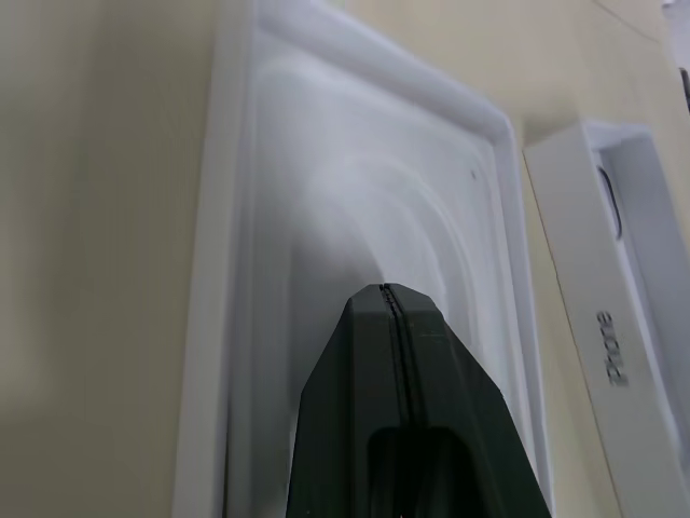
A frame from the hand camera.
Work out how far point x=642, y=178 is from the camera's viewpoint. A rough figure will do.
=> Roughly 9 inches
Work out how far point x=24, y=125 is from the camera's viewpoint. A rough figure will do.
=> Roughly 3 inches
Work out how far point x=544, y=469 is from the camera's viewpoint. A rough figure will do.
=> Roughly 5 inches
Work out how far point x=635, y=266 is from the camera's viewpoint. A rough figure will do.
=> Roughly 9 inches
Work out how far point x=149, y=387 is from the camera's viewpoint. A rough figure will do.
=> Roughly 3 inches
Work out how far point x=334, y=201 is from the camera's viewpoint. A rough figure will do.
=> Roughly 4 inches
